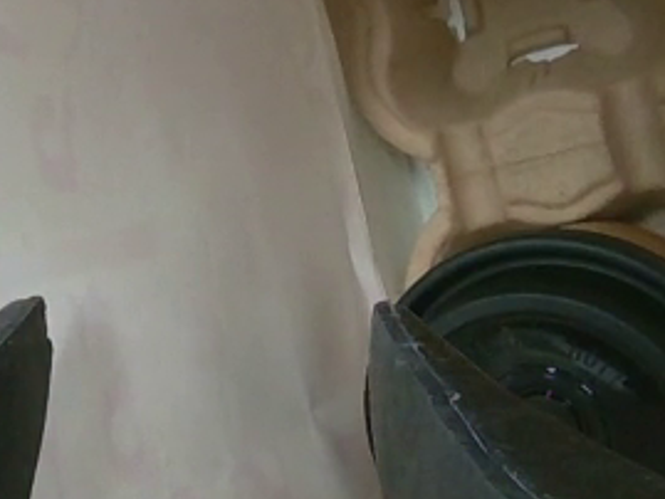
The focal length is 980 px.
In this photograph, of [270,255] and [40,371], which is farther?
[270,255]

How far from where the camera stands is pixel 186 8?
0.233 m

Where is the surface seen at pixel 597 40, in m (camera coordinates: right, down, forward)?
(0.077, -0.062, 0.293)

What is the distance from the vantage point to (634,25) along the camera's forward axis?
284 millimetres

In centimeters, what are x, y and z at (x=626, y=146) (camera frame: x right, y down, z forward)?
(8.2, -2.9, 28.0)

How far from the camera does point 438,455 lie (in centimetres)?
9.8

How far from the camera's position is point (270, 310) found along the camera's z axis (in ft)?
0.798

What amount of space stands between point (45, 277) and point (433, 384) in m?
0.095

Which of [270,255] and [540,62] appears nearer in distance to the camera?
[270,255]

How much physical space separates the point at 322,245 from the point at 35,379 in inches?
5.59

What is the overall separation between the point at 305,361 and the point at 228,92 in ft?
0.235

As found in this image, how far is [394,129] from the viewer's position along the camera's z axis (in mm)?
300

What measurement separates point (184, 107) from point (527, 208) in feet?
0.356

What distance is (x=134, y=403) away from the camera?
0.631 ft

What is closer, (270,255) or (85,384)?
(85,384)

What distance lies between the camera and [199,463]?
8.20 inches

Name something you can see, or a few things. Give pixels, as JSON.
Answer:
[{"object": "takeout coffee", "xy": [621, 364]}]

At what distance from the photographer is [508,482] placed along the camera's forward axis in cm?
8.2
